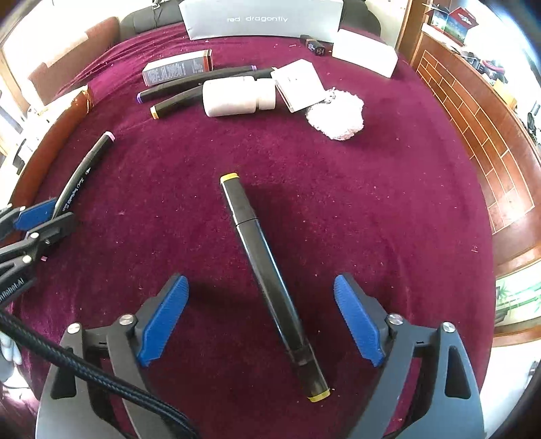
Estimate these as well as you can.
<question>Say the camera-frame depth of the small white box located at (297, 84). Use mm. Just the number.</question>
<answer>138</answer>
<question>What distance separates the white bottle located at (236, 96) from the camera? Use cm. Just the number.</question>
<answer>15.0</answer>
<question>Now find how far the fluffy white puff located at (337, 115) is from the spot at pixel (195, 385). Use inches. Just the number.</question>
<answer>8.4</answer>
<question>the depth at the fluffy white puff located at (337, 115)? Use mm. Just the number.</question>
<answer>142</answer>
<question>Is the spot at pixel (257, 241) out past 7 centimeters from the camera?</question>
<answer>yes</answer>
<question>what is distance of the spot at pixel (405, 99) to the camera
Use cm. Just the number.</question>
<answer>19.7</answer>
